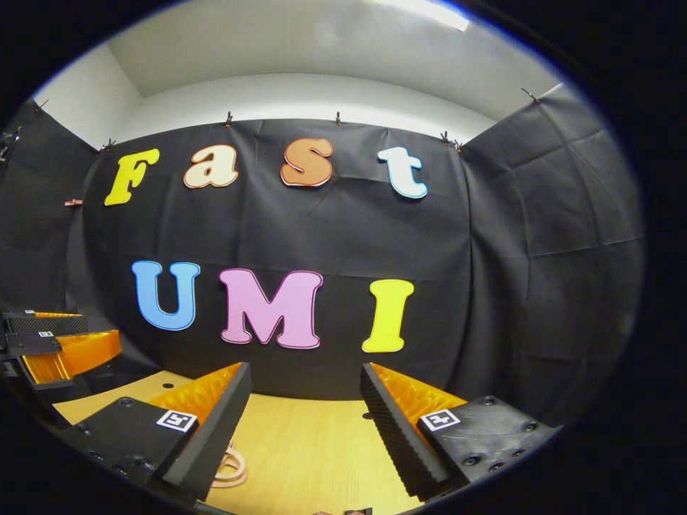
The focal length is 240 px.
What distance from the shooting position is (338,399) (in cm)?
72.1

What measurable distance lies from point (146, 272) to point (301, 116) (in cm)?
102.0

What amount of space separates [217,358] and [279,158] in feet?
2.887

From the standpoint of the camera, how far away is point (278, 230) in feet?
2.352

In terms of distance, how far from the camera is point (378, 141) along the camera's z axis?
82.5 cm

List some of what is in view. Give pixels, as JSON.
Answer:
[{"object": "table", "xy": [301, 443]}]

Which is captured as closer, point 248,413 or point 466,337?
point 248,413

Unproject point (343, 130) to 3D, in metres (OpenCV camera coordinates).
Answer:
(0.027, -0.593, 0.818)

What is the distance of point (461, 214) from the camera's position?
828 mm

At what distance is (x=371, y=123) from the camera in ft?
2.921

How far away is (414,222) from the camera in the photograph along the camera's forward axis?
2.595 ft

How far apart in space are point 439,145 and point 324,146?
530mm

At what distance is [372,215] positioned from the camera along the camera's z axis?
77.1cm

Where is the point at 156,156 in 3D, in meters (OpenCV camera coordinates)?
(-0.816, -0.548, 0.685)

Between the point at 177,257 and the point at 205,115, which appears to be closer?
the point at 177,257

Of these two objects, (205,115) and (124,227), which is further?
(205,115)

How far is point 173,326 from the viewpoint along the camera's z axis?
2.094 feet

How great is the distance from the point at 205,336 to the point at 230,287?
0.241m
